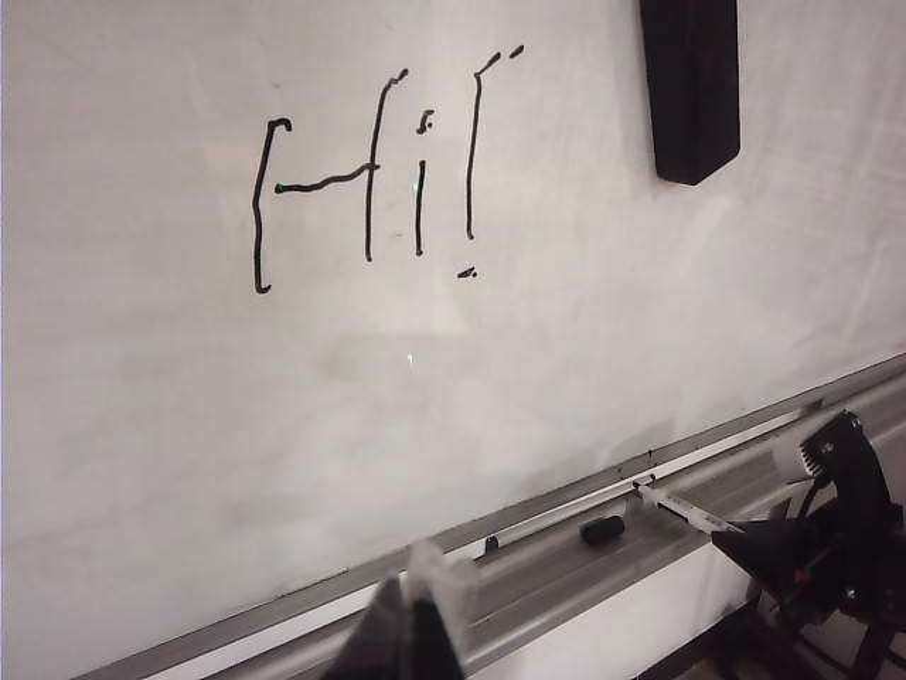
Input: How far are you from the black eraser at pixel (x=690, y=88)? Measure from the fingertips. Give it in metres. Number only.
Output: 0.355
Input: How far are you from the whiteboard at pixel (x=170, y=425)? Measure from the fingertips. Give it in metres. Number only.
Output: 0.232
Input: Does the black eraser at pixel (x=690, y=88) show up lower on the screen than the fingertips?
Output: no
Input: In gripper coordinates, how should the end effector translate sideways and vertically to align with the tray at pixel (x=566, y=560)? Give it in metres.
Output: 0.082 right, then 0.295 down
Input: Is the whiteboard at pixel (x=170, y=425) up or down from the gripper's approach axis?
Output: down
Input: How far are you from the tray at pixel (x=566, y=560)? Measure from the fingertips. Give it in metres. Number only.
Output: 0.413
